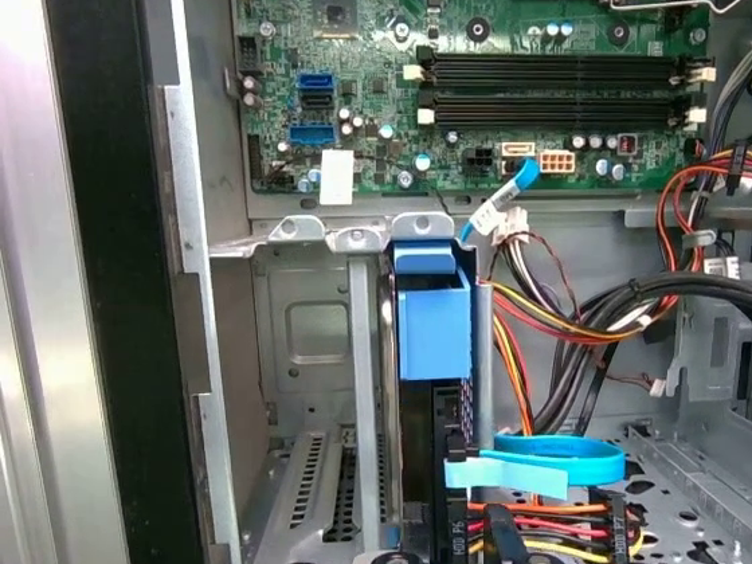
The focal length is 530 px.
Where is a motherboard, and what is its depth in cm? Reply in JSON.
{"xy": [446, 85], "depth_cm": 26.5}
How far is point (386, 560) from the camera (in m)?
0.115
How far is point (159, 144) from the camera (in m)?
0.124
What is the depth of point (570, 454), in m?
0.198
